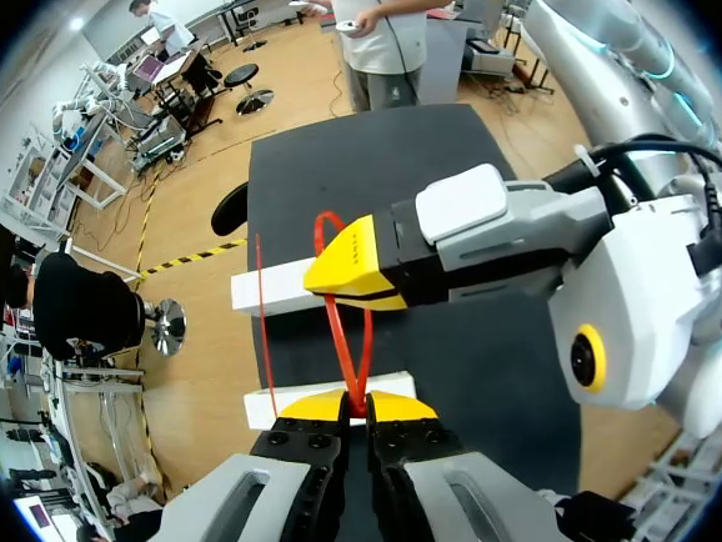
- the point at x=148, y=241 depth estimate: 159.8cm
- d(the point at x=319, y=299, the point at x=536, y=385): 48.2cm
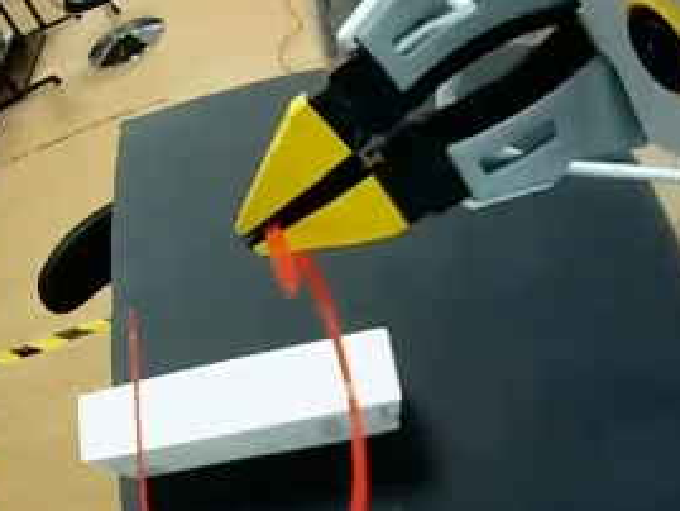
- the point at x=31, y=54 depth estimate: 230.6cm
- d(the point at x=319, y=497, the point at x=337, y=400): 13.2cm
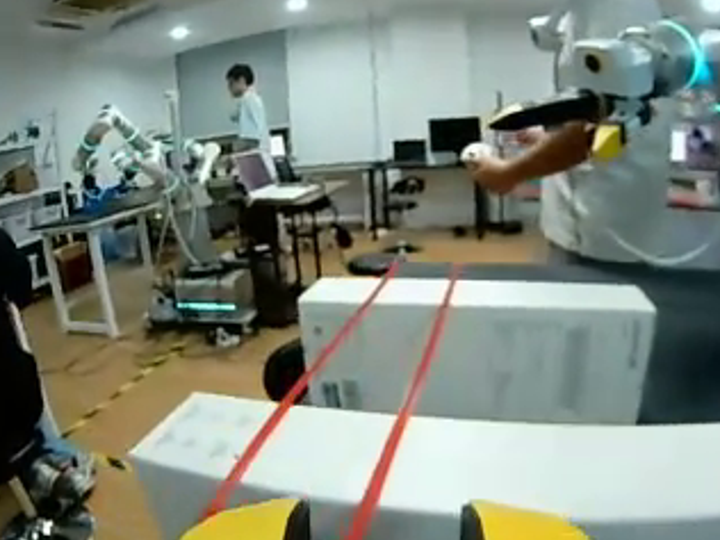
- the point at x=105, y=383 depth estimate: 213.5cm
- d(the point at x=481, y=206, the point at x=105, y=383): 381.9cm
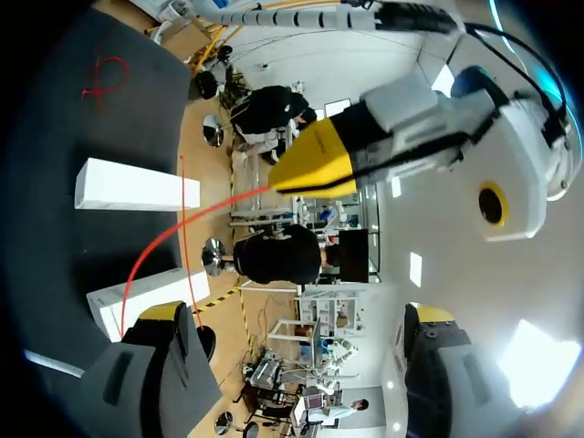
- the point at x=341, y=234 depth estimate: 217.5cm
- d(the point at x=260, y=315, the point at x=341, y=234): 162.9cm
